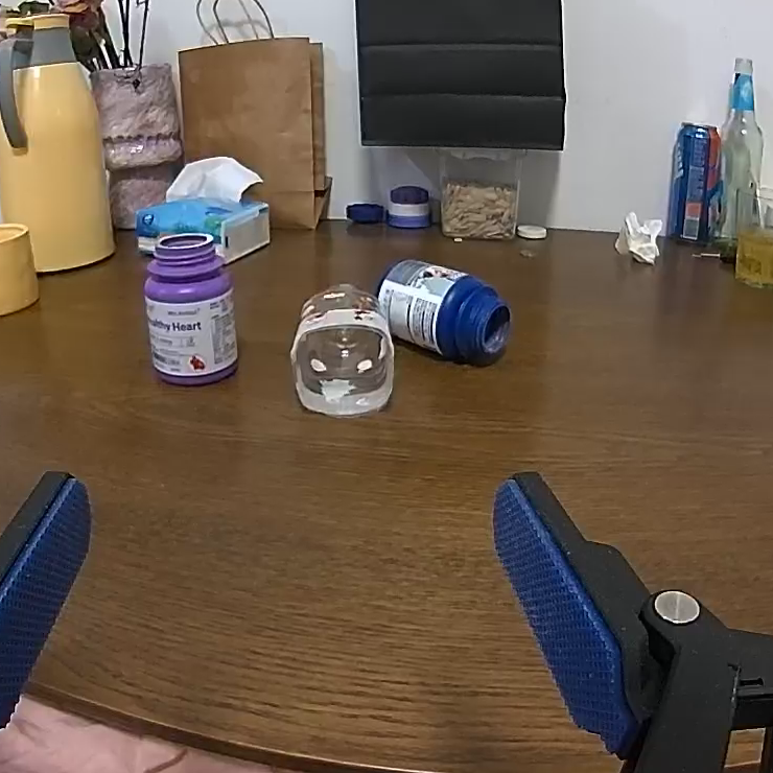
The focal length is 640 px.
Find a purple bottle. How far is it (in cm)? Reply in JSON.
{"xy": [188, 287], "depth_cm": 42.7}
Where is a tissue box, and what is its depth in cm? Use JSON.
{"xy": [235, 226], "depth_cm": 72.6}
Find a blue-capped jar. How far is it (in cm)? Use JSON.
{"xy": [444, 310], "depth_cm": 44.6}
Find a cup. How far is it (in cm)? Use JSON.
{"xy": [769, 226], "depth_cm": 59.1}
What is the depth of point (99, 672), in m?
0.219
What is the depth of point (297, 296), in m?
0.622
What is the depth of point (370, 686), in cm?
21.1
